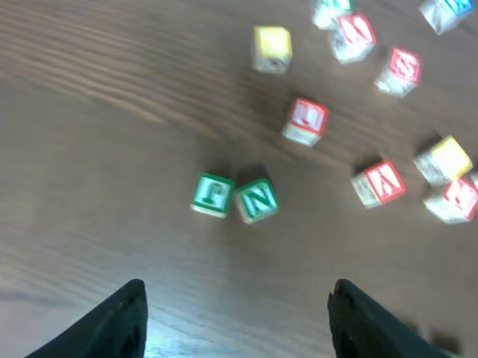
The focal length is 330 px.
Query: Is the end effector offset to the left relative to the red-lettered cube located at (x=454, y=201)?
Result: Yep
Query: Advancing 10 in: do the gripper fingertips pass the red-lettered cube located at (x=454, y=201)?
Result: Yep
